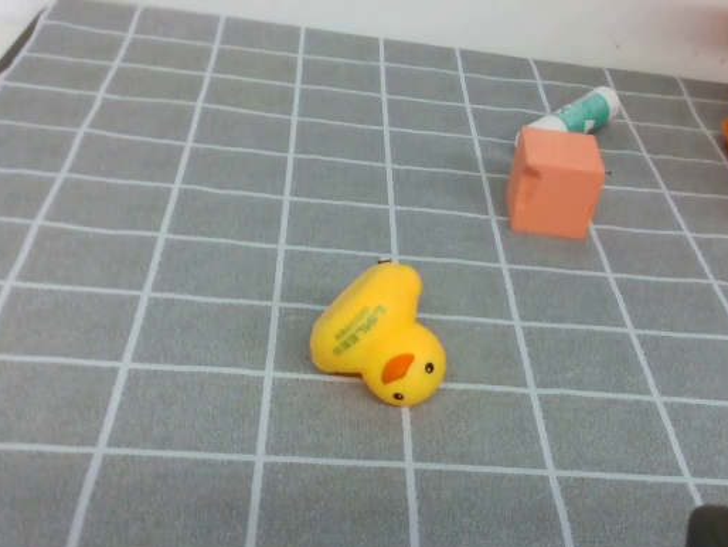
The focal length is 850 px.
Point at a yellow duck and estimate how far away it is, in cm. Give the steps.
Position in the image: (368, 333)
Opposite edges: (332, 302), (445, 357)
Apparent span = sqrt((445 - 332)^2 + (357 - 302)^2) = 126 px
Real span: about 4.6 cm
Depth = focal length * real span / apparent span = 850 * 4.6 / 126 = 31.0 cm
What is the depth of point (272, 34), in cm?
55.1
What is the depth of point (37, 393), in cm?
29.1
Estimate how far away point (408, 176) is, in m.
0.44
